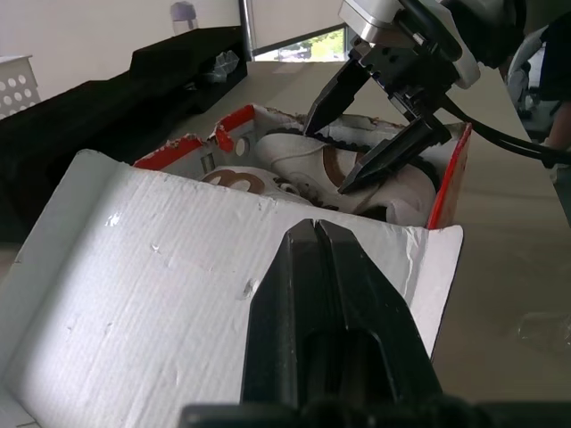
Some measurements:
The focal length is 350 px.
The camera sees the point at (20, 287) at a depth of 7 inches.
The camera sees the point at (146, 322) at a depth of 6 inches.
The camera sees the point at (331, 286) at a depth of 3 inches.
The camera sees the lid at (161, 293) at a depth of 7 inches.
The camera sees the point at (511, 121) at a depth of 17 inches.
The camera sees the point at (235, 44) at a depth of 27 inches.
When the point at (247, 214) and the point at (263, 146) are compared by camera distance, the farther is the point at (263, 146).
